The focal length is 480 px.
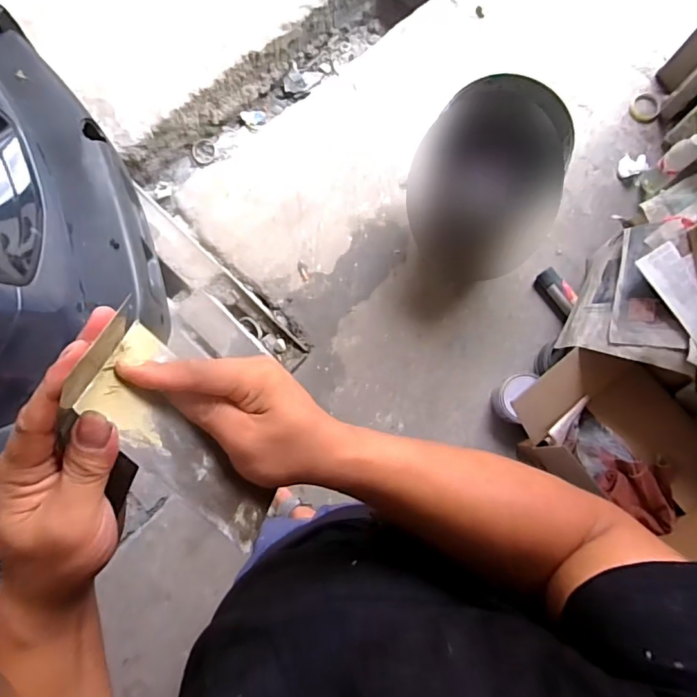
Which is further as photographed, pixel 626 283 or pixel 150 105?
pixel 150 105

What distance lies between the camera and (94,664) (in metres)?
0.293

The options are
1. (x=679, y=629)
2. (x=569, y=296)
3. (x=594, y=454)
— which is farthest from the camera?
(x=569, y=296)

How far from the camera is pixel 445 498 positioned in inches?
12.45

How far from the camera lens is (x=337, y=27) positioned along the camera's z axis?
1732mm

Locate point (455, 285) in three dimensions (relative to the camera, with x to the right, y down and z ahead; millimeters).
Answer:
(312, -183, 1393)

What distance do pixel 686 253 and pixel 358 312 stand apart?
31.47 inches

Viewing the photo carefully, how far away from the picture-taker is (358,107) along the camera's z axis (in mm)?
1538

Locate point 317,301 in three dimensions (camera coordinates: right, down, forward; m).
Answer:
(-0.091, -0.140, 1.418)

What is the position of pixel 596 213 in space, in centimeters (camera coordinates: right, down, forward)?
(73.1, -39.9, 141.2)

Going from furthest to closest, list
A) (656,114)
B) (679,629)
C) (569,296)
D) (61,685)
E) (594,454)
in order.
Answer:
(656,114), (569,296), (594,454), (61,685), (679,629)

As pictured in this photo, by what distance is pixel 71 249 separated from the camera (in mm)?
843

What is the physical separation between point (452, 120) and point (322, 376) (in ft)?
2.473

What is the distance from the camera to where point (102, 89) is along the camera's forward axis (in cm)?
153.1

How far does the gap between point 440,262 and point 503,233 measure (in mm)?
186

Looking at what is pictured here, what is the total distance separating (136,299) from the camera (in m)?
0.866

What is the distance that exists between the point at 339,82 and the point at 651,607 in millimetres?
1648

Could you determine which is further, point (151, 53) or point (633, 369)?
point (151, 53)

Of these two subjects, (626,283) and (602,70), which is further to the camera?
(602,70)

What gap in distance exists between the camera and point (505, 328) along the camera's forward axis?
1.418 metres

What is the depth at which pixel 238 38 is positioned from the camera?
159.8 centimetres

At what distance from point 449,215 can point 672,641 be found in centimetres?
118.6

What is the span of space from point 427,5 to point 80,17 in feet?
3.829
